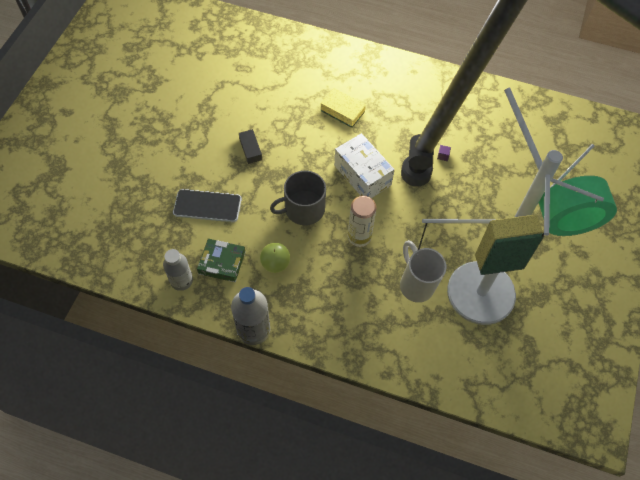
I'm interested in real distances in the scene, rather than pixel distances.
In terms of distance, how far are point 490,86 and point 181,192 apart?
815 millimetres

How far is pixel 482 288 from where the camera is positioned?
1443 millimetres

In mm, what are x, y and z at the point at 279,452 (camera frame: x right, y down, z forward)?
(-68, 358, 1175)

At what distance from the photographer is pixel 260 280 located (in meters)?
1.50

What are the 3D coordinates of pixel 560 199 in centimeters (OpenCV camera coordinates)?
(37.9, -6.4, 110.0)

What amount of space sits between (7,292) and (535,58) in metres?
2.20

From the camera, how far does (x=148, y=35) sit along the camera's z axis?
1823 millimetres

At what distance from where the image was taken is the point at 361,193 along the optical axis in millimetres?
1589

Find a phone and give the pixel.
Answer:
[207,205]

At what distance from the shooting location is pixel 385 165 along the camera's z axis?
1.56 metres

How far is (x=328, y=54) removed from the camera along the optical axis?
5.913 ft

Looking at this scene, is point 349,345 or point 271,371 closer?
point 349,345

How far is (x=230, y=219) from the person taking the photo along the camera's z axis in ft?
5.11

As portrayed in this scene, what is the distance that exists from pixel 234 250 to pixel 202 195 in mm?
172

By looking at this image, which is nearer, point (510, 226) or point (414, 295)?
point (510, 226)

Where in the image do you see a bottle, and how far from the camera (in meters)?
[251,316], 1.311 meters

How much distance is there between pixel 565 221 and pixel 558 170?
51.7cm

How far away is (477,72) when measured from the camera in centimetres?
128.4

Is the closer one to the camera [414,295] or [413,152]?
[414,295]
